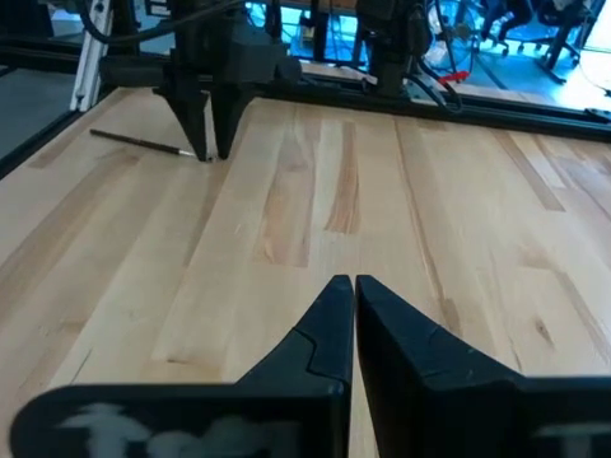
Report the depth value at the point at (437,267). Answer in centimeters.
The camera is 33.3 cm from the point at (437,267).
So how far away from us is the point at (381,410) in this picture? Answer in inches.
It's 3.2 in away.
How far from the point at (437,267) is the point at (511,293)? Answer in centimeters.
Looks like 5.9 cm.
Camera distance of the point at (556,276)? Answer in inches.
It's about 13.3 in away.
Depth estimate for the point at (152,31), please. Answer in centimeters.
About 35.7 cm from the camera.
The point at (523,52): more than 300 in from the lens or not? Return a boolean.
false
